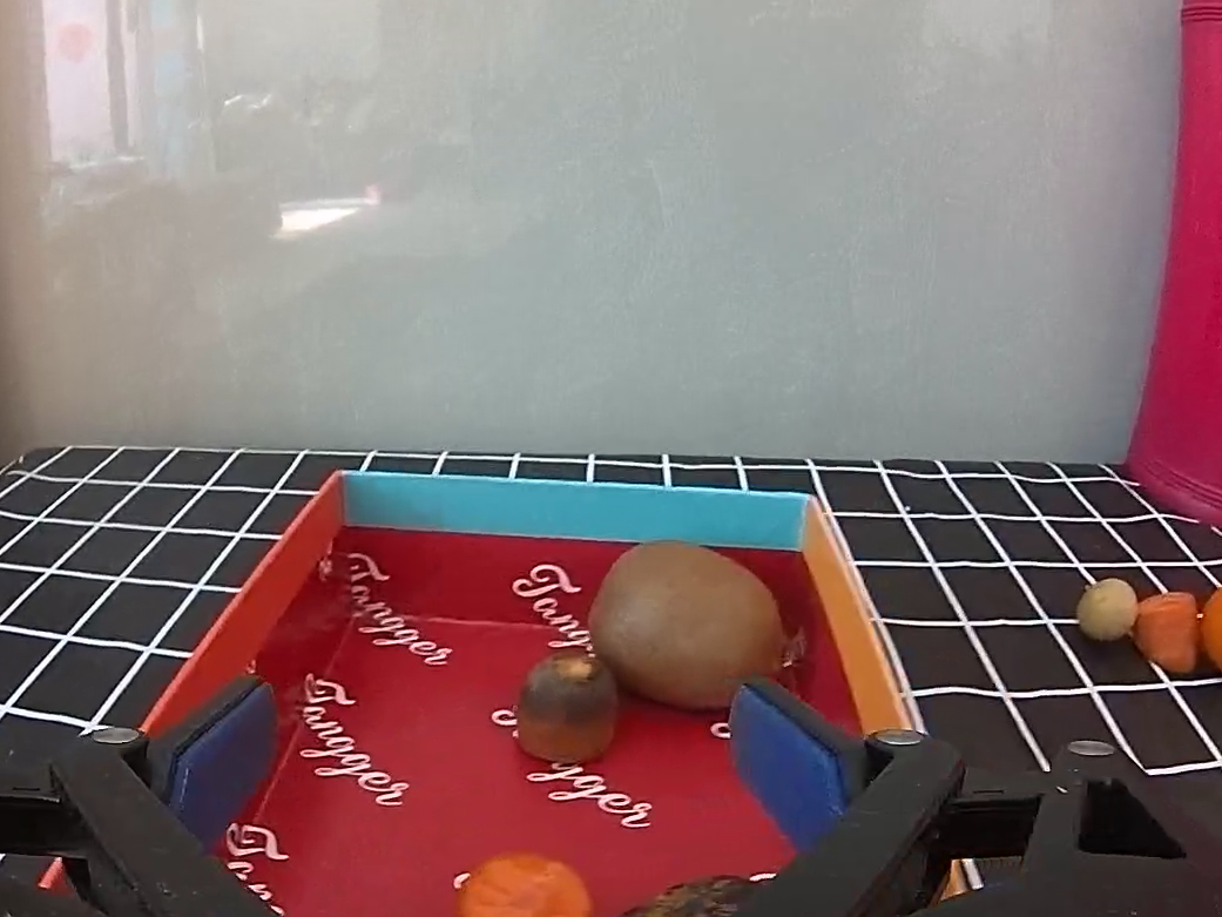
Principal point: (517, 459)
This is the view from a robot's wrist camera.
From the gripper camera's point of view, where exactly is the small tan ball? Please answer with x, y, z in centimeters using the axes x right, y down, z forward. (23.6, 5.0, 28.3)
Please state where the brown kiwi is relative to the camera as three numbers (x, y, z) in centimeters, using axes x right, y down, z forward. (5.4, 4.8, 25.7)
